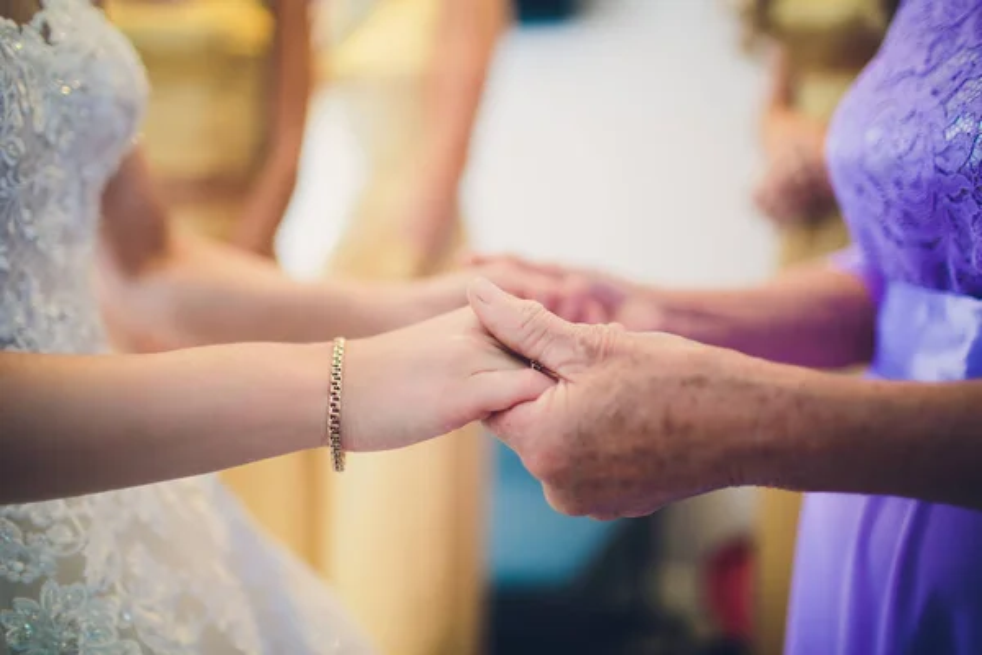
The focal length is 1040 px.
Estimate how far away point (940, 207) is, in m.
0.51
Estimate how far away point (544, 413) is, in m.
0.50
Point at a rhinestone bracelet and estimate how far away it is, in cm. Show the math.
Pixel: (336, 405)
Edge pixels: (336, 470), (337, 338)
Size in the image = sqrt((337 - 336)^2 + (470 - 338)^2) = 132 px
Physical size ≈ 6.3 cm
Distance from the camera = focal length * physical size / size in the image = 1040 * 6.3 / 132 = 49.6 cm
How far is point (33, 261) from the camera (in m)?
0.54
